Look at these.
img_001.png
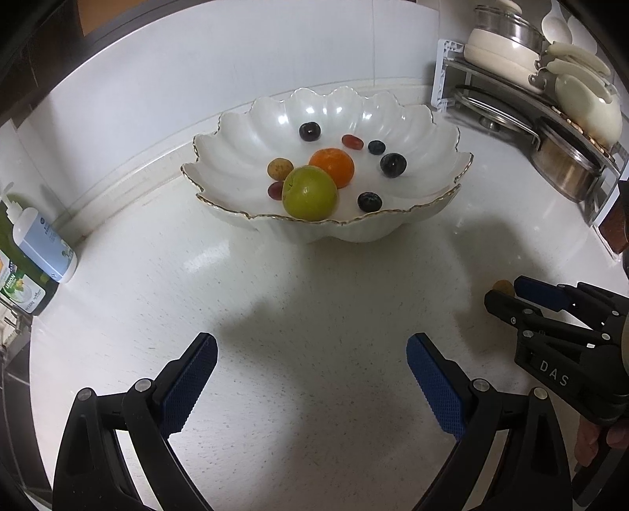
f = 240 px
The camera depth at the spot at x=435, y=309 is 16.7 centimetres.
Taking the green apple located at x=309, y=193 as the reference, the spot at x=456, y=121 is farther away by 17.5 centimetres.
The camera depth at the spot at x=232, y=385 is 15.1 centimetres.
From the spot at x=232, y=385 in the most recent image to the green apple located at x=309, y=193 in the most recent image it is 15.5 centimetres.
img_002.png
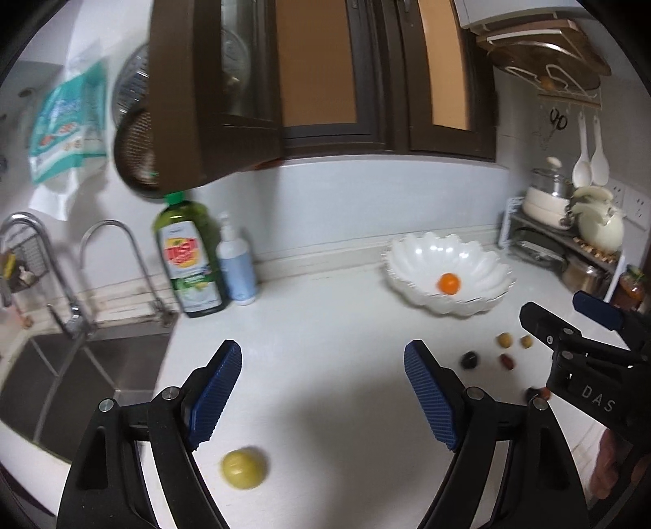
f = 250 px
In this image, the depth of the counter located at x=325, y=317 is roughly 44.4 centimetres.
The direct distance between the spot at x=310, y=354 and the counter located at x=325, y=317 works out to 8.8 centimetres.
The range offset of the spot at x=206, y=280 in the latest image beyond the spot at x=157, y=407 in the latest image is 36.8 centimetres.
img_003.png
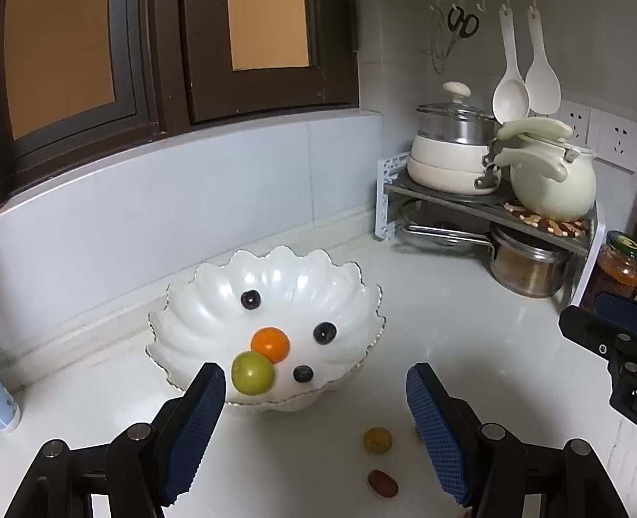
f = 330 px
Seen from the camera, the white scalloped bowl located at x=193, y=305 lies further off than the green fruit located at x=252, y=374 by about 11.4 centimetres.
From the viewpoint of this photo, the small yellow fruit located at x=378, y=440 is 26.2 centimetres away.
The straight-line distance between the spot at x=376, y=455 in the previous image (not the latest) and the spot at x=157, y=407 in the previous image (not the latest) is 25.4 centimetres.
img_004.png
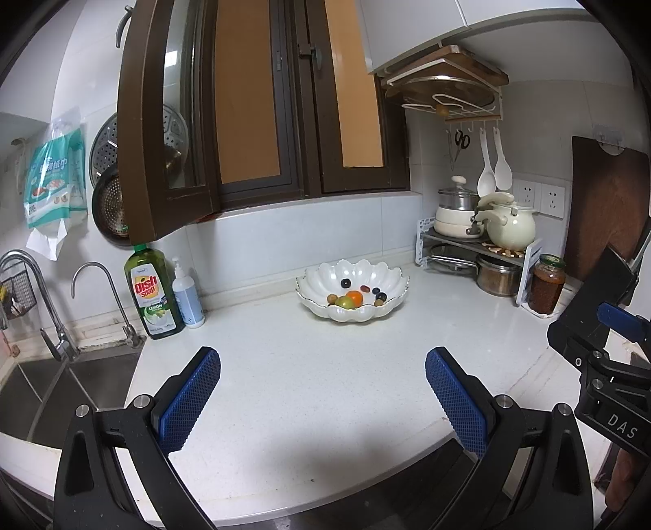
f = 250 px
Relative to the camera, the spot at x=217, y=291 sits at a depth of 67.0 centimetres.
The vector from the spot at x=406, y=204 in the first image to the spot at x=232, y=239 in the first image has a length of 16.8 centimetres.
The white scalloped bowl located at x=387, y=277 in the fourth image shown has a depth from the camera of 67.4 centimetres.
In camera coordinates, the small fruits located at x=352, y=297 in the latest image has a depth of 59.8 centimetres.
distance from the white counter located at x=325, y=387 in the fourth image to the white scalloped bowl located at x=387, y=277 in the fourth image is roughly 37.8 centimetres
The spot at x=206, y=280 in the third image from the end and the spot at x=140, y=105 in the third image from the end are 38.0 centimetres apart.
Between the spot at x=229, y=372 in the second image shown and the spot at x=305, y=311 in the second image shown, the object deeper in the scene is the spot at x=305, y=311 in the second image shown.
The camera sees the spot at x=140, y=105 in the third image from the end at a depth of 28.9 centimetres.
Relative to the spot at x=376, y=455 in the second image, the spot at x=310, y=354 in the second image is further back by 14.7 centimetres.
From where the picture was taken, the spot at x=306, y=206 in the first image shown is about 18.7 centimetres away.
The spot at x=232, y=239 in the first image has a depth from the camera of 22.5 centimetres.
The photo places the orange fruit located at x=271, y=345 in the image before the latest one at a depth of 35.6 centimetres.
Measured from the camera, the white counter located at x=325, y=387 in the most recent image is 39.0 centimetres away.
